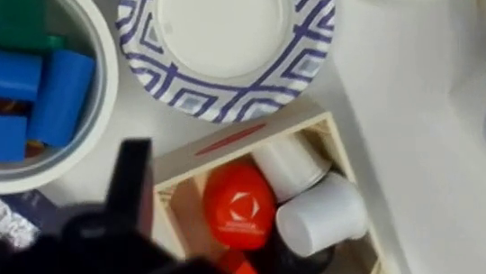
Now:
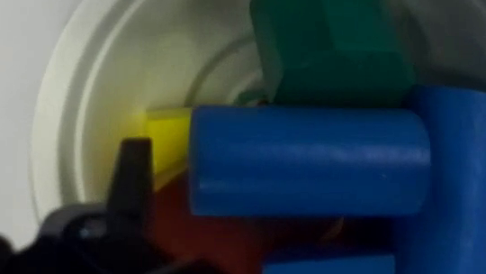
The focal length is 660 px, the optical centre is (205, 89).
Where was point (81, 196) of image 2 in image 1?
out of view
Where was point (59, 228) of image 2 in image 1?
on the gripper
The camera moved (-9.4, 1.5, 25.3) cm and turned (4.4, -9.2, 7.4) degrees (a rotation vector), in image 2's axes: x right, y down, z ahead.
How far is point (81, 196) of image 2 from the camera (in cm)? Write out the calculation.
In image 1: out of view, so can't triangulate
Depth by eye ≈ 19.3 cm
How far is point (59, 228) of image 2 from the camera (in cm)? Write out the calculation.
In image 1: it moves with the camera, so can't triangulate
Depth by eye ≈ 11.5 cm
